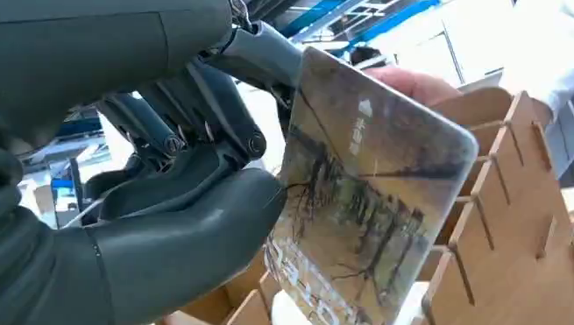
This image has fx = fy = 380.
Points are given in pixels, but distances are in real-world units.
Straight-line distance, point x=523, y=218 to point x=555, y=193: 0.038 meters.
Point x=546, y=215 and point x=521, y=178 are 0.028 meters apart.
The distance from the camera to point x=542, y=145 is 0.194 meters.
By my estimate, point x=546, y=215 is 0.186 meters from the camera.
